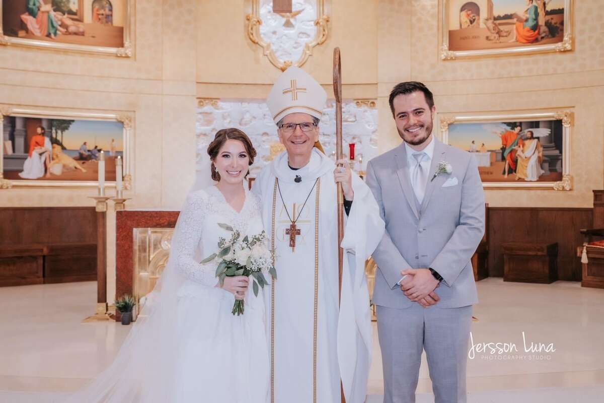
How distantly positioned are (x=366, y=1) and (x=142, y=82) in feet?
15.8

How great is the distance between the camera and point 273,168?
3.32m

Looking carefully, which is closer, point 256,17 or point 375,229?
point 375,229

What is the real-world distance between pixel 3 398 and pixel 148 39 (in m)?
8.26

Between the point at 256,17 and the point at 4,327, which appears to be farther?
the point at 256,17

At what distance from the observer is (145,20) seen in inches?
425

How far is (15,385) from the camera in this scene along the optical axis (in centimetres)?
425

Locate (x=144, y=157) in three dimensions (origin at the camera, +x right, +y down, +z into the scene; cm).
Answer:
(-307, -85, 1081)

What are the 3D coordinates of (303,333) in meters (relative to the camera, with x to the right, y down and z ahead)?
(0.01, 0.73, 3.06)

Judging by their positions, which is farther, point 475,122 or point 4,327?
point 475,122

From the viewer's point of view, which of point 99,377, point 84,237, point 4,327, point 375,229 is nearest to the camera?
point 375,229

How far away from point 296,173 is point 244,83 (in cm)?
837

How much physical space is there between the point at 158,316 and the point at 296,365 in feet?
2.95

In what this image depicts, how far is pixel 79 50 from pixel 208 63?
2.42 metres

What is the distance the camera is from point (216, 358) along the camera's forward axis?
9.69 ft

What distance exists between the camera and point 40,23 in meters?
10.2

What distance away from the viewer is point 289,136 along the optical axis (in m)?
3.17

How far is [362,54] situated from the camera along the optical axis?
37.0 ft

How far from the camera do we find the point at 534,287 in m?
9.23

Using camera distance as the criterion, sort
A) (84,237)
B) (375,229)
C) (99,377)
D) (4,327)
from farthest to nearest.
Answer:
(84,237)
(4,327)
(99,377)
(375,229)

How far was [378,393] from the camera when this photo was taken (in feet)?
13.6

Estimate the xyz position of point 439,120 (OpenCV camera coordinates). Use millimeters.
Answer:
(2765, -1623, 11117)

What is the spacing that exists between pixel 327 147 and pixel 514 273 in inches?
170
